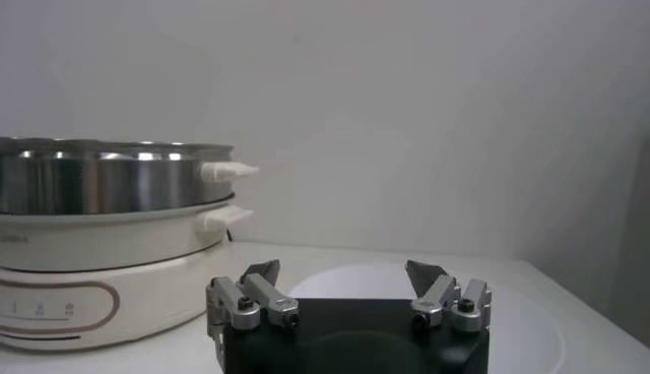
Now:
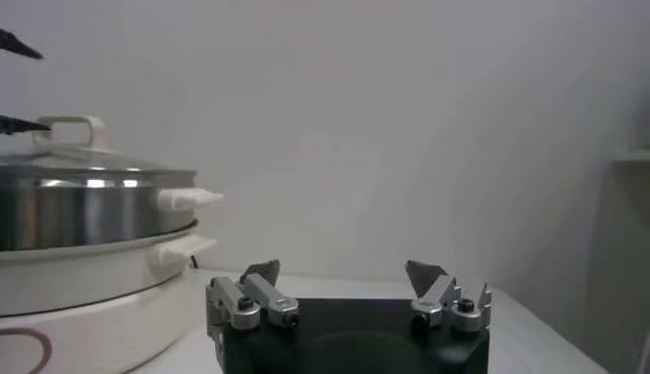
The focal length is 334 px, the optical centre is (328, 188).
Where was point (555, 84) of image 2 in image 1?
[594, 49]
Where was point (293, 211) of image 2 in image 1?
[321, 186]
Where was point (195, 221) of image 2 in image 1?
[233, 193]
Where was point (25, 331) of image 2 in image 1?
[100, 285]
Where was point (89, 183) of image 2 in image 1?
[140, 156]
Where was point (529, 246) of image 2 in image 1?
[561, 218]
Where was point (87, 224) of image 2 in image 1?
[140, 193]
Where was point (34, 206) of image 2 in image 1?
[96, 176]
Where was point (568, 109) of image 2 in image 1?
[608, 74]
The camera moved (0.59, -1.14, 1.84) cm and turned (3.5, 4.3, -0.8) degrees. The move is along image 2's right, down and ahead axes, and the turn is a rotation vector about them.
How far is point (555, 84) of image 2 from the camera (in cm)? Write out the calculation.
Match in image 1: (594, 49)
Lens distortion: small
Without the rotation = (594, 49) rotated by (-3.5, -4.3, 0.8) degrees = (552, 82)
Parallax in x = 552 - 555 = -3 px, too small to triangulate
Depth by eye ~ 68.2 cm
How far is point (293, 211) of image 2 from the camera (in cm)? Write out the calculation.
Match in image 1: (321, 186)
Lens distortion: small
Without the rotation = (321, 186) rotated by (-3.5, -4.3, 0.8) degrees = (296, 206)
Parallax in y = 206 - 211 = -5 px, too small to triangulate
Depth by eye ~ 72.9 cm
